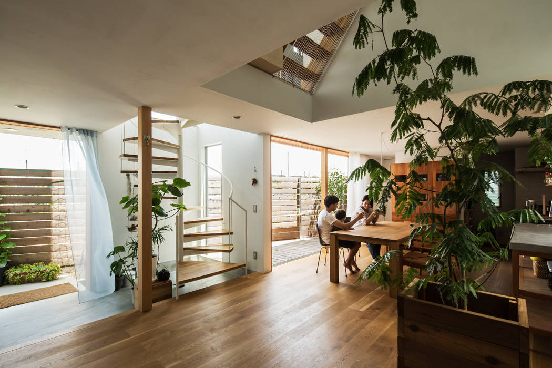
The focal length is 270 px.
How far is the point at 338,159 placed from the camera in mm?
7676

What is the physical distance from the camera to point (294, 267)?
4.66 meters

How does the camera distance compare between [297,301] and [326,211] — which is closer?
[297,301]

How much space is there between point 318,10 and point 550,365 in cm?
296

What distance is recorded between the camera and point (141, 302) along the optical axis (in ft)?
9.90

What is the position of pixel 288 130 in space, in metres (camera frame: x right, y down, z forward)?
(0.20, -0.86, 4.38)

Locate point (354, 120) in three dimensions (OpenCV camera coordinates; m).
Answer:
(1.09, -0.88, 3.79)

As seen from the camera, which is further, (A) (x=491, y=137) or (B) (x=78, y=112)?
(B) (x=78, y=112)

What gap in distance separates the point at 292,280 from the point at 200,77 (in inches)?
119

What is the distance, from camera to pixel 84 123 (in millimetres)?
3652

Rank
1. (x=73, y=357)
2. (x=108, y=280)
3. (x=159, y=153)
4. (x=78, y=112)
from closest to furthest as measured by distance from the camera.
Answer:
(x=73, y=357) < (x=78, y=112) < (x=108, y=280) < (x=159, y=153)

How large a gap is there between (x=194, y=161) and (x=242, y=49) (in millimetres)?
4231

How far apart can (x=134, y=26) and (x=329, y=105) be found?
264 cm

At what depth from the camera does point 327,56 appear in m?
3.67

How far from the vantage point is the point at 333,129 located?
437cm

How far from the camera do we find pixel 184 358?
7.12 ft

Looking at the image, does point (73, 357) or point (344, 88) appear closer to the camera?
point (73, 357)

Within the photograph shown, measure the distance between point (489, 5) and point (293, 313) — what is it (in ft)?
11.8

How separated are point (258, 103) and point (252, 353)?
2449 millimetres

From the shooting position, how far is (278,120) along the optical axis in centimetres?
372

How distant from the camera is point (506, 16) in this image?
2518 mm

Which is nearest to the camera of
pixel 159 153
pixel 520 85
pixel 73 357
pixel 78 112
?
pixel 520 85

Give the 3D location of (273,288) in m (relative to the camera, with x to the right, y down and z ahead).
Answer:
(-0.03, 1.42, 3.69)
